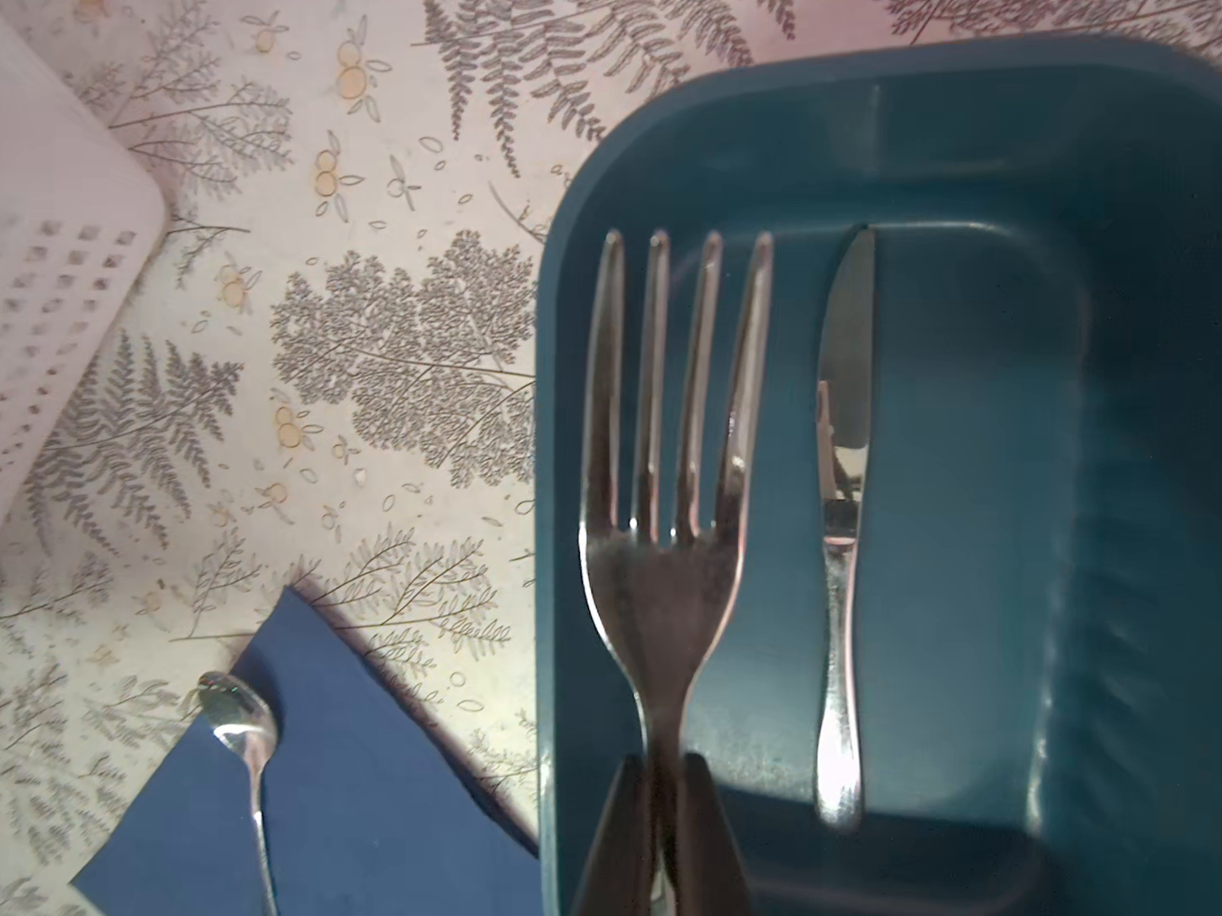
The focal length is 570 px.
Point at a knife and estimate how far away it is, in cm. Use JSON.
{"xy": [850, 304], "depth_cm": 18.4}
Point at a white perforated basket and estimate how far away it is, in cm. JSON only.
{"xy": [15, 213], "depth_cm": 18.4}
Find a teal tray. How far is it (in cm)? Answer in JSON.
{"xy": [1080, 189], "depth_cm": 15.0}
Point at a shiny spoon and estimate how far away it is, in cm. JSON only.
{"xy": [234, 707], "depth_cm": 23.9}
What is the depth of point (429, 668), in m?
0.23
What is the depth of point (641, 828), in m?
0.07
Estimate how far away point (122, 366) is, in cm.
25.3
